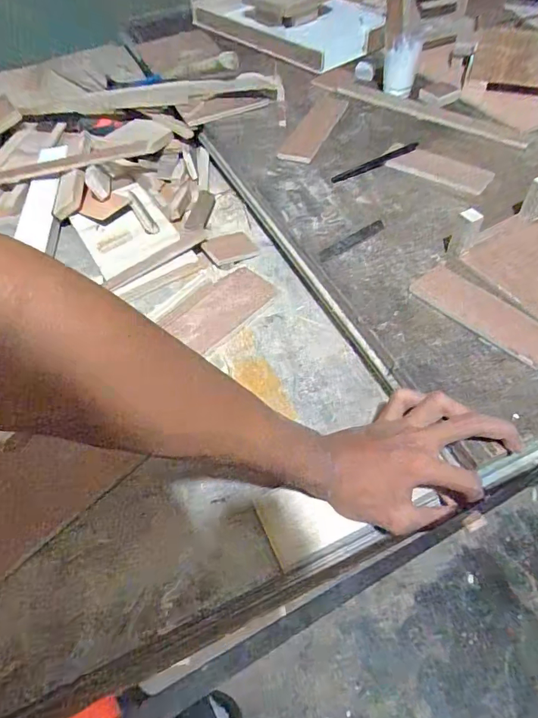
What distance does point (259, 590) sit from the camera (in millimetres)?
361

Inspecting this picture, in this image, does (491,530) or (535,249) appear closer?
(535,249)

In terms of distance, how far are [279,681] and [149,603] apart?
784 millimetres

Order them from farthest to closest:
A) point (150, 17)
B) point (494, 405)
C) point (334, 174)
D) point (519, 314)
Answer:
point (150, 17) > point (334, 174) > point (519, 314) > point (494, 405)

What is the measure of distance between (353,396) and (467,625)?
85.8 centimetres

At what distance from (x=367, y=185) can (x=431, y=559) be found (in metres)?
0.91

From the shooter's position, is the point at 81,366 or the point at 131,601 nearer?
the point at 81,366

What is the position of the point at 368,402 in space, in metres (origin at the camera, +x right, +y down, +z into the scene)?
(0.101, 0.044, 0.457)

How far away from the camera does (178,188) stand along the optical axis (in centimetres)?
68.8

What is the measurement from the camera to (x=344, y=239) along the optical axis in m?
0.53

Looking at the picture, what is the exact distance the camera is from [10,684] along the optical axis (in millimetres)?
327

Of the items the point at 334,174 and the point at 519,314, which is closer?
the point at 519,314

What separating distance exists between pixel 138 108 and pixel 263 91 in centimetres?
22.2

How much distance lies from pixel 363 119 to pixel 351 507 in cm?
56.8

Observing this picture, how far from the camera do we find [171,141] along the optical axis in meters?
0.72

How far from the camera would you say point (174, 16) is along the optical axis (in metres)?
0.95

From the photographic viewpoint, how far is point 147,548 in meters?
0.39

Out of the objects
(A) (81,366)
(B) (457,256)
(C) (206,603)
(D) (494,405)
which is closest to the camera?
(A) (81,366)

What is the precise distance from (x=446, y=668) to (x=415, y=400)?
882mm

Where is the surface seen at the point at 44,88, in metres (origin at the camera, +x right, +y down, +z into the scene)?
(-0.453, -0.545, 0.907)

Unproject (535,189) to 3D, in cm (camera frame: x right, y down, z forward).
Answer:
(29.9, -19.0, 50.3)

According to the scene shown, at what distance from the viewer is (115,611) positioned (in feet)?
1.18

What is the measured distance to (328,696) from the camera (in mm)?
952
